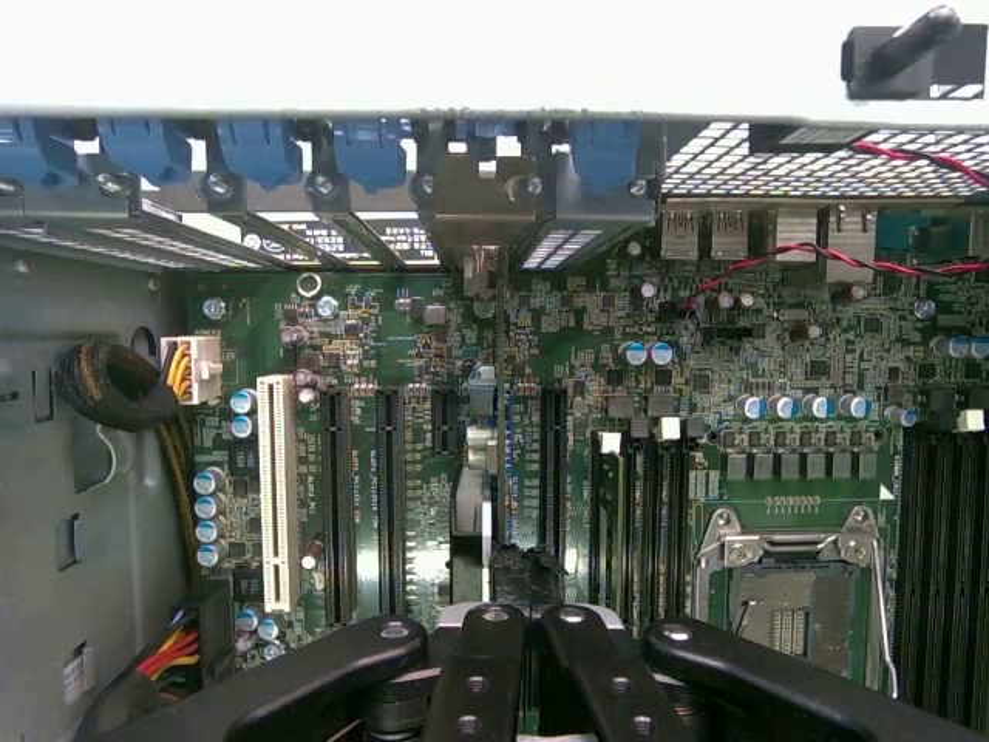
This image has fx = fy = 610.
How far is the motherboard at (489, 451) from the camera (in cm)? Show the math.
Actual size ≈ 27.6 cm
Endpoints: (195, 439), (905, 468)
Size in the image = √((905 − 195)² + (468 − 439)²) = 711 px
Distance from the camera = focal length × actual size / size in the image = 610 × 27.6 / 711 = 23.7 cm
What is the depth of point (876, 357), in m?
0.235
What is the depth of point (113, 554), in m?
0.191
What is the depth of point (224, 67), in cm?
7.5
